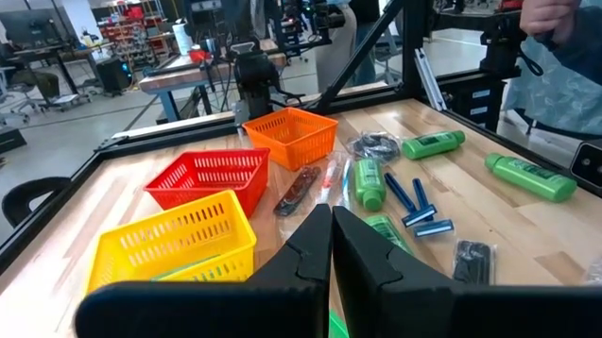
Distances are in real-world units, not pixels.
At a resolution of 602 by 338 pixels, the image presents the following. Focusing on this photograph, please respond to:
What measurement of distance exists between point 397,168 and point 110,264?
394 mm

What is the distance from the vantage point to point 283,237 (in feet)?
1.221

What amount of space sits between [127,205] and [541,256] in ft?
1.817

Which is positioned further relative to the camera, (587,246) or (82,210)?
(82,210)

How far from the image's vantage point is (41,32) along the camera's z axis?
3.859 metres

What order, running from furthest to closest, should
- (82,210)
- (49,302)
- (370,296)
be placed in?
1. (82,210)
2. (49,302)
3. (370,296)

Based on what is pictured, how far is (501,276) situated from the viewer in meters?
0.280

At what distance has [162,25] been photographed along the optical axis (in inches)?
173.24

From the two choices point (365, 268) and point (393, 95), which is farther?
point (393, 95)

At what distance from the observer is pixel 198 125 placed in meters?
0.744

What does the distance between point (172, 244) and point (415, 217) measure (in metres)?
0.287

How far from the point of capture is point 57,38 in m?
3.953

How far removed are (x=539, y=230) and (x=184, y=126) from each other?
2.308 feet

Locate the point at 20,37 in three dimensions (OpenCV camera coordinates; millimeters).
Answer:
(-3469, -1630, 3784)

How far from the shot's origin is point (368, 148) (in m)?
0.511

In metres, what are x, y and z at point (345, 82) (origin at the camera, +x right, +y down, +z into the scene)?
(0.103, -0.200, 0.707)

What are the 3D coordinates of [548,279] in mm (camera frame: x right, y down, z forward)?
(222, 100, 269)

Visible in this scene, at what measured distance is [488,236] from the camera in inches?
12.78

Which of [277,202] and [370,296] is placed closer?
[370,296]

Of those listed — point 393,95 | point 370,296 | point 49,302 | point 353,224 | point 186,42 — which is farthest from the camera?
point 186,42

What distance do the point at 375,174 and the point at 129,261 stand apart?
1.060 feet

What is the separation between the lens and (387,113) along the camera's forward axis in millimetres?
675

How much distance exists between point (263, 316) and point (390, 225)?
31.7 cm
